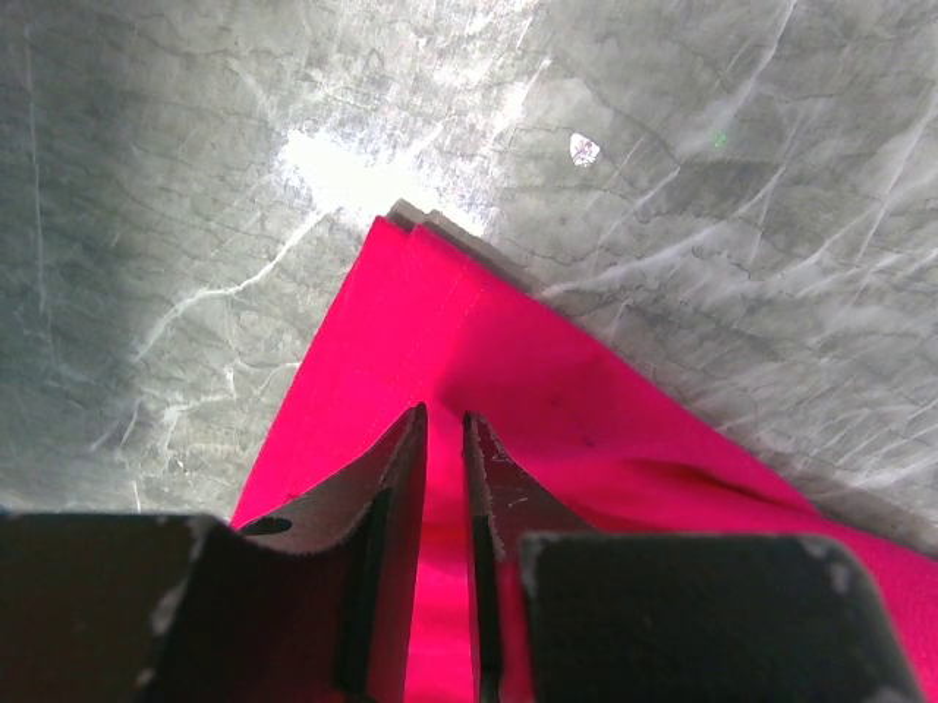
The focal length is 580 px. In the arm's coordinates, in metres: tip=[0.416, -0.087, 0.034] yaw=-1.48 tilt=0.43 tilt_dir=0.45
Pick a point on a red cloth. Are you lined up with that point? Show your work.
Red cloth: pixel (425, 325)
Going straight down, the gripper lands at: (458, 385)
Gap right in the image: about -0.009 m
Gap up in the image: about 0.018 m
Image right, in the arm's axes = (cos(yaw), sin(yaw)) = (cos(-1.48), sin(-1.48)) = (0.091, -0.996)
Image up, in the arm's axes = (-sin(yaw), cos(yaw)) = (0.996, 0.091)
Move = gap right * image right + gap up * image up = -0.009 * (0.091, -0.996) + 0.018 * (0.996, 0.091) = (0.017, 0.011) m
Goal = tip + move = (0.416, -0.087) + (0.017, 0.011) = (0.433, -0.076) m
Length of the move = sqrt(0.017^2 + 0.011^2) = 0.02025 m
Lined up (within 0.02 m)? 0.02025 >= 0.02, so no
